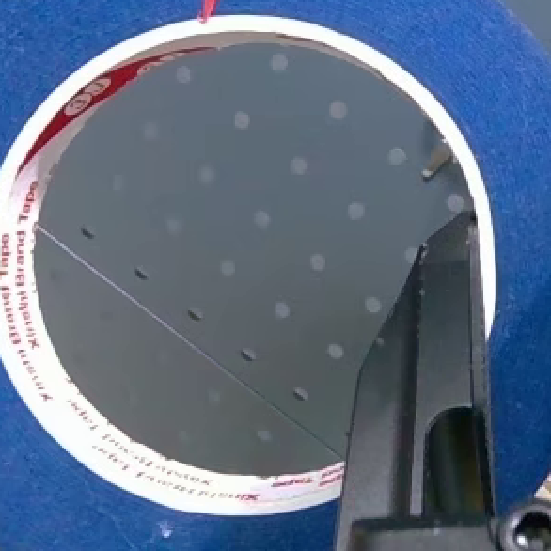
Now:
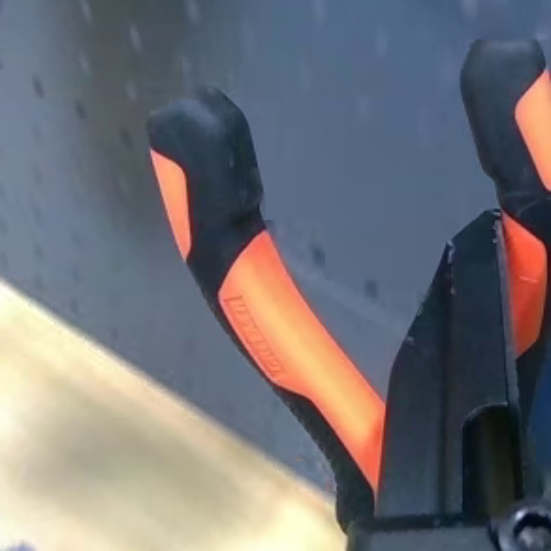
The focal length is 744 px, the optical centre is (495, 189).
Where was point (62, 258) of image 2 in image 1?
out of view
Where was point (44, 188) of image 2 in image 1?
out of view
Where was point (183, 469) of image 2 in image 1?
out of view
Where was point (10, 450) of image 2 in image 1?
out of view
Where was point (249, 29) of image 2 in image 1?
out of view
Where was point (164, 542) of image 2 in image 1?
out of view
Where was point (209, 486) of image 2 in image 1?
out of view
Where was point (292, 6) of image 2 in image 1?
out of view
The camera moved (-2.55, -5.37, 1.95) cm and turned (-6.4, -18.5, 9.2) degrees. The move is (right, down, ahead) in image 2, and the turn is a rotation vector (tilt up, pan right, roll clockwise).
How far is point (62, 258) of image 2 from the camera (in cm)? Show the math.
In image 1: out of view, so can't triangulate
Depth by eye ~ 34.8 cm
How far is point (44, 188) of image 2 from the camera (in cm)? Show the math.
In image 1: out of view, so can't triangulate
Depth by eye ~ 33.8 cm
